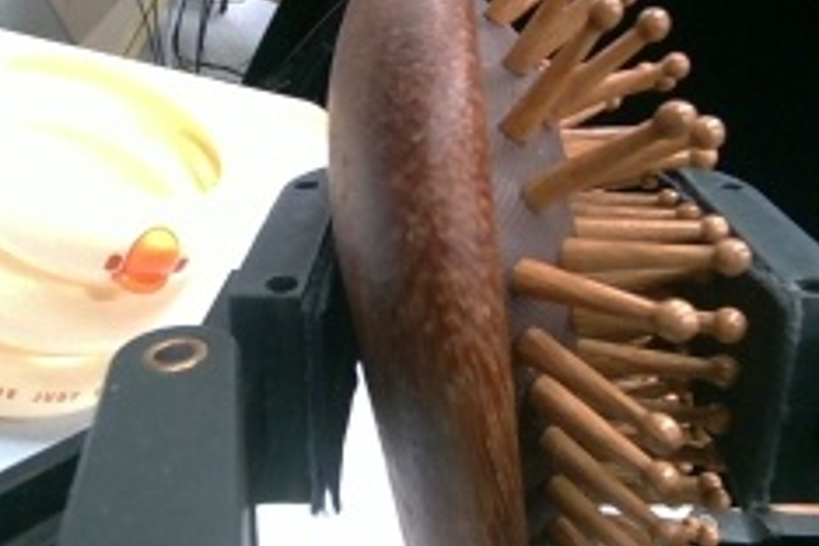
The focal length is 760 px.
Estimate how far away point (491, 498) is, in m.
0.071
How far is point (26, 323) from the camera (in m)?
0.230
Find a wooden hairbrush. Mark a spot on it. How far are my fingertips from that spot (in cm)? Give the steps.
Where the fingertips would meet: at (496, 232), depth ≈ 11.4 cm
Wooden hairbrush: at (519, 257), depth ≈ 8.6 cm
Ahead = object depth − fingertip depth = 8.6 − 11.4 = -2.8 cm
Right of the fingertips ≈ 0.0 cm
Down from the fingertips ≈ 0.1 cm
Total distance = √(ahead² + right² + down²) = √((-2.8)² + 0.0² + 0.1²) = 2.8 cm
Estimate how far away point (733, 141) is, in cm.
119.9
